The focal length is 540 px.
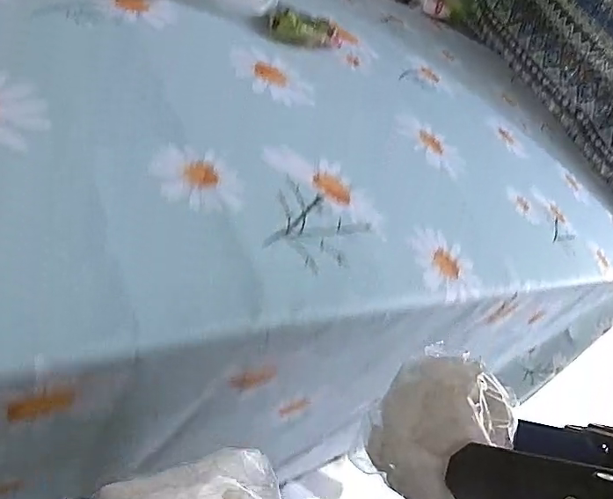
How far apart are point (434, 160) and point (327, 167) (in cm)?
12.0

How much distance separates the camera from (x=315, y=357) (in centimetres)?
25.3

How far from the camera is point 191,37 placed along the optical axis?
1.024 feet

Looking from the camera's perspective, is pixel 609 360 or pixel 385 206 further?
pixel 609 360

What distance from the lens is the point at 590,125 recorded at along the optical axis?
0.74 meters

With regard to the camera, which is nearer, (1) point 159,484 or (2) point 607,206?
(1) point 159,484

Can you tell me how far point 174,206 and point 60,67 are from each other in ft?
0.33

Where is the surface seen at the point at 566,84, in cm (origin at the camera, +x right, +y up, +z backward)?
(40.9, 27.4, -75.5)

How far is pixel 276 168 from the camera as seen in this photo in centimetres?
26.2

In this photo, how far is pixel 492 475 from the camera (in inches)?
5.69

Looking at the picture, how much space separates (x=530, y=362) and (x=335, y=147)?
575mm

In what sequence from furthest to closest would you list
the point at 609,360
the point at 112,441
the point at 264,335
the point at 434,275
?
1. the point at 609,360
2. the point at 434,275
3. the point at 112,441
4. the point at 264,335

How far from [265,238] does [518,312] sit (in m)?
0.25

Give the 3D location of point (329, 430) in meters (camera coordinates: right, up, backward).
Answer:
(0.023, -0.157, -0.458)

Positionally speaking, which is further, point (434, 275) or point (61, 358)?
point (434, 275)

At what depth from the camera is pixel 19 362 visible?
0.453ft

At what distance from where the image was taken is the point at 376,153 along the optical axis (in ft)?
1.09

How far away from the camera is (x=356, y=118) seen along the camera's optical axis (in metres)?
0.35

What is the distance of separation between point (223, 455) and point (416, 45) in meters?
0.55

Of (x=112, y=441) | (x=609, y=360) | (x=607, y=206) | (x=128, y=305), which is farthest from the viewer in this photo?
(x=609, y=360)

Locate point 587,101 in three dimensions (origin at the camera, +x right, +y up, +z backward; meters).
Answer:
(0.433, 0.246, -0.738)

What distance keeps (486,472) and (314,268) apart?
0.11 metres

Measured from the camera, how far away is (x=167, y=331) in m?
0.17
